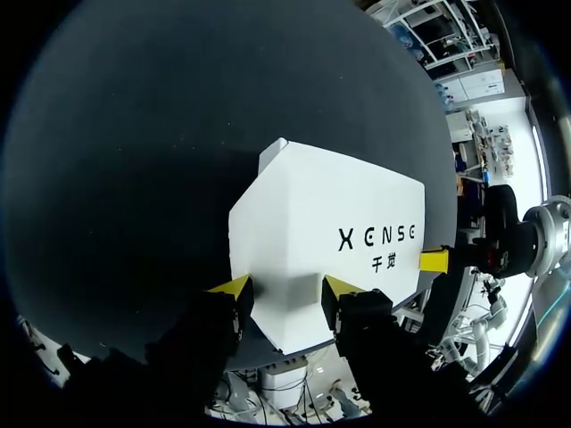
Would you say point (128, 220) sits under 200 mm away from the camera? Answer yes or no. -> yes
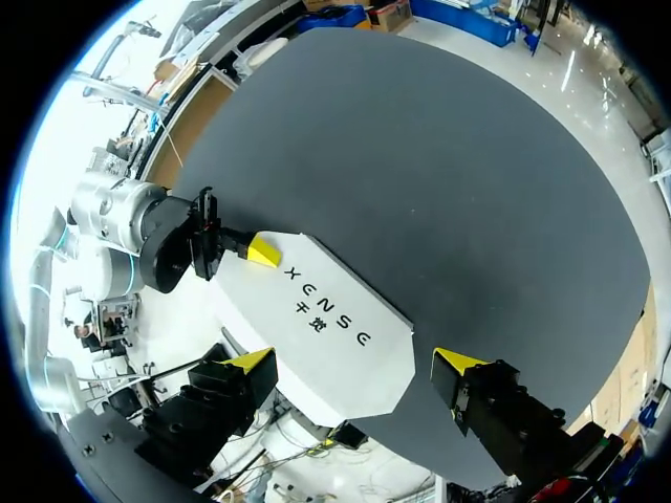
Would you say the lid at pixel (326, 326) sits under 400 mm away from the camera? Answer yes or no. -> yes
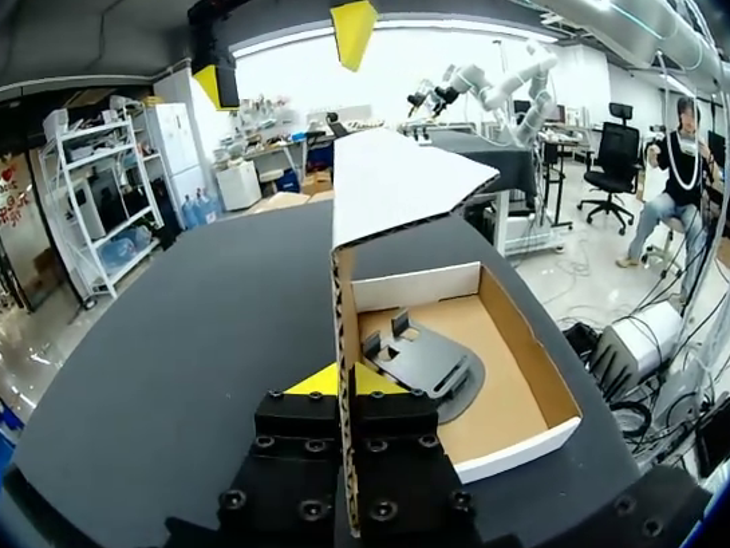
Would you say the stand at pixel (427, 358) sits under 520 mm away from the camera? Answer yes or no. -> yes
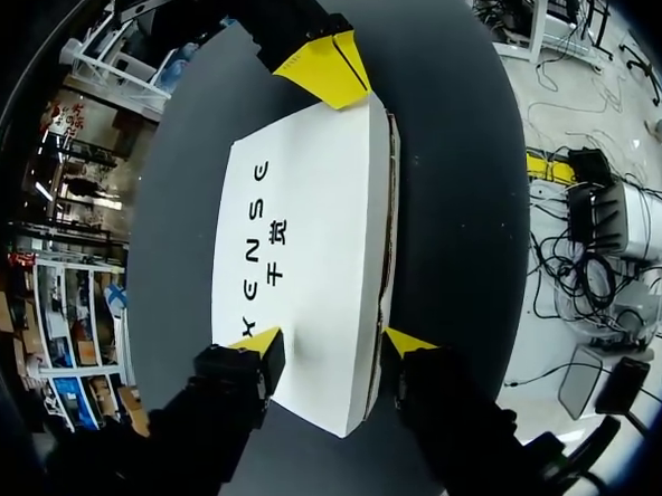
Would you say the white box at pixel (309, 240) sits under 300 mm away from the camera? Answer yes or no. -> yes
